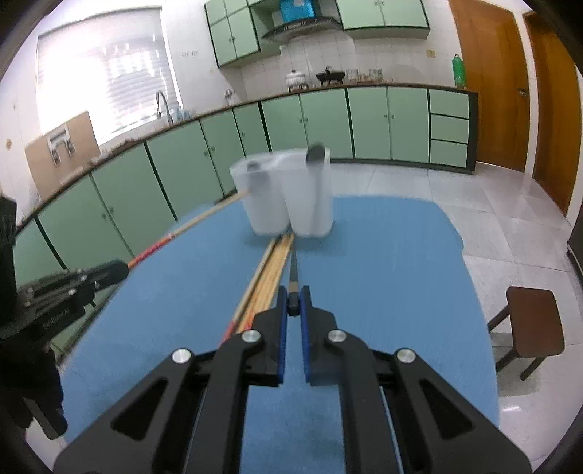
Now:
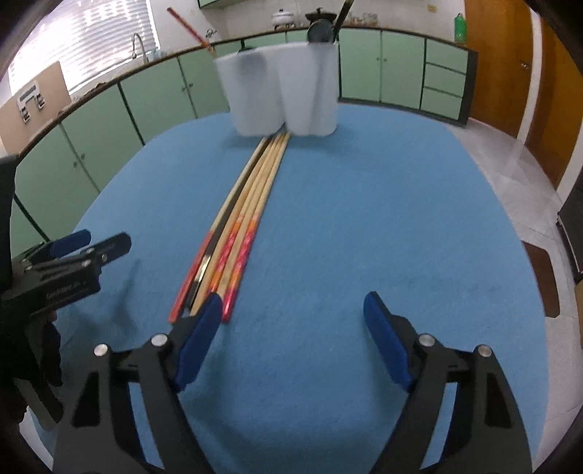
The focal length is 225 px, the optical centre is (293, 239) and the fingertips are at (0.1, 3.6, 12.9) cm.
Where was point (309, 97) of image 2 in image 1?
[309, 205]
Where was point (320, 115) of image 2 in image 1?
[318, 219]
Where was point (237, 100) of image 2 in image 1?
[249, 204]
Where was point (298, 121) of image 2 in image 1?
[301, 224]
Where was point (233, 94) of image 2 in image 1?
[246, 199]
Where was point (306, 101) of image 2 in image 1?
[306, 209]
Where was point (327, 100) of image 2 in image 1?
[324, 207]
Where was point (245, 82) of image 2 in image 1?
[255, 192]
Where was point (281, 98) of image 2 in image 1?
[286, 206]
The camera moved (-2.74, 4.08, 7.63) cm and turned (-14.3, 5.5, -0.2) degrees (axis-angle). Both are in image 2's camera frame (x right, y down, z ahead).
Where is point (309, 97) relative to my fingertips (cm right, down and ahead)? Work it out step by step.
In image 1: (309, 205)
Lens distortion: too large to triangulate
Depth ≈ 22.2 cm
Right of the camera ≈ 1.9 cm
Down from the camera ≈ -16.4 cm
From the fingertips = (right, down, depth) − fingertips = (1.9, -16.4, 22.2) − (0.1, 3.6, 12.9) = (1.8, -20.0, 9.3) cm
Would the fingertips close on that exact spot? no
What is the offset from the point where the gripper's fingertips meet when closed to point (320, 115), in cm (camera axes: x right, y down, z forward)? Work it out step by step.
In image 1: (318, 219)
Lens distortion: too large to triangulate
Depth ≈ 24.1 cm
Right of the camera ≈ 3.3 cm
Down from the camera ≈ -15.0 cm
From the fingertips = (right, down, depth) − fingertips = (3.3, -15.0, 24.1) − (0.1, 3.6, 12.9) = (3.2, -18.6, 11.2) cm
Would the fingertips close on that exact spot? no
